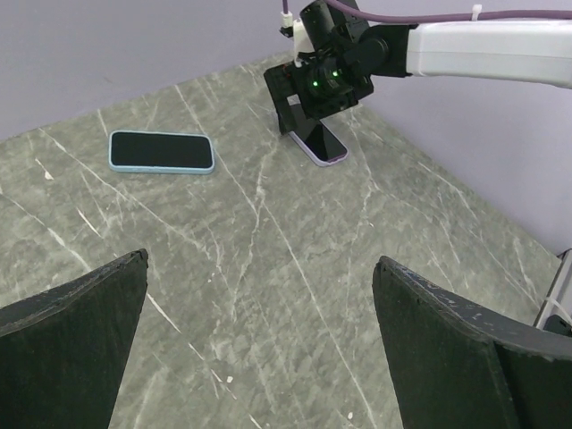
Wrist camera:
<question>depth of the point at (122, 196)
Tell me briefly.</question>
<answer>In this image, the depth of the point at (122, 196) is roughly 52.1 cm.</answer>
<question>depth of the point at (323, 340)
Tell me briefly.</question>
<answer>In this image, the depth of the point at (323, 340) is roughly 47.9 cm.</answer>
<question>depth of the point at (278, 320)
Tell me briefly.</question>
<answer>In this image, the depth of the point at (278, 320) is roughly 47.8 cm.</answer>
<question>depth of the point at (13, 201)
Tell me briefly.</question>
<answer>In this image, the depth of the point at (13, 201) is roughly 46.9 cm.</answer>
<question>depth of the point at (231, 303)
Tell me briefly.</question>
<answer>In this image, the depth of the point at (231, 303) is roughly 47.3 cm.</answer>
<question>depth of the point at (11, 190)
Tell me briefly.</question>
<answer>In this image, the depth of the point at (11, 190) is roughly 47.7 cm.</answer>
